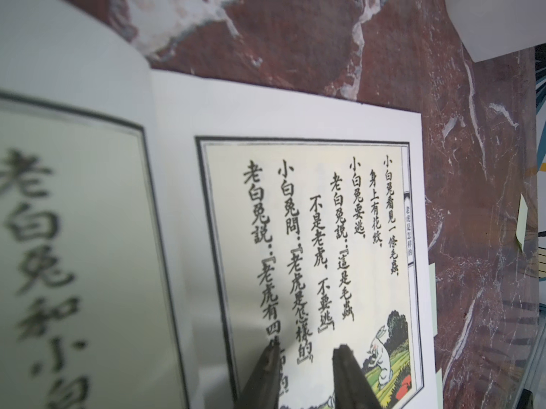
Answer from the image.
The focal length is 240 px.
Input: Would the pale green sticky note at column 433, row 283 take up more of the picture if it were relocated to the book's position?
Output: Yes
Input: If someone denied that the book is farther from the camera than the pale green sticky note, would they be wrong or right?
Output: Right
Input: Would pushing the pale green sticky note away from the book send it rightward in this image?
Output: Yes
Input: Taking leftward in the camera view as positive, is the sideways position of the pale green sticky note minus that of the gripper positive or negative?
Output: Negative
Input: If this photo were printed on thin paper and viewed from the printed side, on which side would the book be: left or right?
Output: Left
